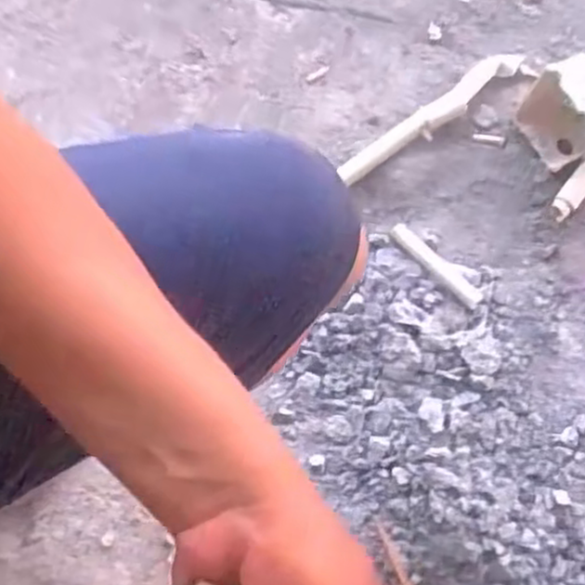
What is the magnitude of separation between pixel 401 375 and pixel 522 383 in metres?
0.119

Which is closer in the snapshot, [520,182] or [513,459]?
[513,459]

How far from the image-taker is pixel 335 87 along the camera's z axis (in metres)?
0.789

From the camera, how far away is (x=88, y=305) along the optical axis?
29.7 centimetres

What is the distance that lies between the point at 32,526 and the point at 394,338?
0.377 meters

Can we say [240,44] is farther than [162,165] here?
Yes

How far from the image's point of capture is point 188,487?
29.7cm

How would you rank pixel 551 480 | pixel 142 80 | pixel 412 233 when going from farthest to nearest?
pixel 142 80, pixel 412 233, pixel 551 480

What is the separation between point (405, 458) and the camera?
25.39 inches

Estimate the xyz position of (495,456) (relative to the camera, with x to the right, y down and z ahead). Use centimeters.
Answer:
(19.0, 15.3, 65.3)

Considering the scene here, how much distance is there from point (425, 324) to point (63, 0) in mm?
535

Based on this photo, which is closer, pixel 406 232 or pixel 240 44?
pixel 406 232

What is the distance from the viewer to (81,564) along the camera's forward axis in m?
0.659

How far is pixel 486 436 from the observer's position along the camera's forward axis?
2.154 ft

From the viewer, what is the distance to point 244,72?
80.7 cm

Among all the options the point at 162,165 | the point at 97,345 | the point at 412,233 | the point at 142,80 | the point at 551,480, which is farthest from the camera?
the point at 142,80

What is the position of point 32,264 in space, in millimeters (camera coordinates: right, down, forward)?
(-101, -10, 291)

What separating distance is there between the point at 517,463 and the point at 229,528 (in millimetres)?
437

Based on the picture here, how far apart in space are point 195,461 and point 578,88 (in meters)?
0.539

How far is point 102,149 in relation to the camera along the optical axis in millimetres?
406

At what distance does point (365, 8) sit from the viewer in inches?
31.47

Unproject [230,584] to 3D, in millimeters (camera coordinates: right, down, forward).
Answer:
(-25, 121, 291)

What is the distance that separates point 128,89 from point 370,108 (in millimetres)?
258
